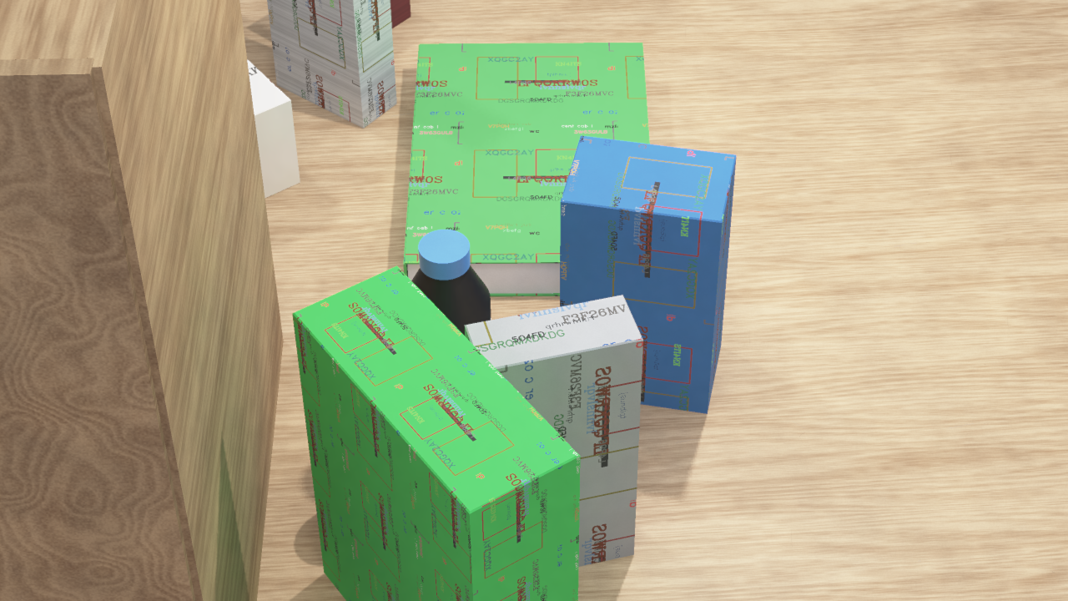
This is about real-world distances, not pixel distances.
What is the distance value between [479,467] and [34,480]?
0.669 ft

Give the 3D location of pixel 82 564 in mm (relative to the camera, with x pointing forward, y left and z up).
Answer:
(926, 210, -122)

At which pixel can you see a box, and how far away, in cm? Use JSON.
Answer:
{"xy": [653, 255], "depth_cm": 117.5}

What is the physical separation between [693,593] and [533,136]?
39.8 centimetres

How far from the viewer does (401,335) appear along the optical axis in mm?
1009

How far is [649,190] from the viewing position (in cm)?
116.8

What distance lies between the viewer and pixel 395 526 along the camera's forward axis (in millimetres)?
1020

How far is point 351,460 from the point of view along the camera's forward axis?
103.7 cm

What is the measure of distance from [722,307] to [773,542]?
0.165 meters

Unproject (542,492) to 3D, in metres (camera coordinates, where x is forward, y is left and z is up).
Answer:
(0.948, -0.004, -0.091)

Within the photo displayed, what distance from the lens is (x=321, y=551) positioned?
1151 millimetres

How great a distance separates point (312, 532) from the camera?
1.188 meters

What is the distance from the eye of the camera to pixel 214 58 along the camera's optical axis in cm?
102.5

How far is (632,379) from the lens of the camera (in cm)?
107.1

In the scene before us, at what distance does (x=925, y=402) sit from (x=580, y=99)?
0.351 metres

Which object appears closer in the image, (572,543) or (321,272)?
(572,543)

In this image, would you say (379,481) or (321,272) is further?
(321,272)

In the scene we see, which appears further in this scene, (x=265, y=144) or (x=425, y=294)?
(x=265, y=144)
